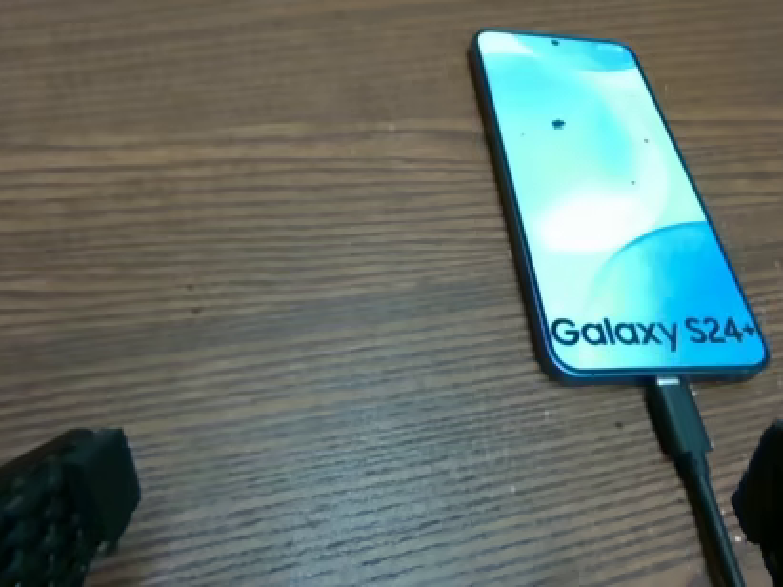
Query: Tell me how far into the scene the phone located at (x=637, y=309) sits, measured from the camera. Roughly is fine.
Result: about 193 mm
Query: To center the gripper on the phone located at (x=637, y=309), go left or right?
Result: right
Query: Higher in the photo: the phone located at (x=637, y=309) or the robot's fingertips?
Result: the phone located at (x=637, y=309)
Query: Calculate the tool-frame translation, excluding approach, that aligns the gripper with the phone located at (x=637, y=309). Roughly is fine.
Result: right 71 mm, then down 31 mm
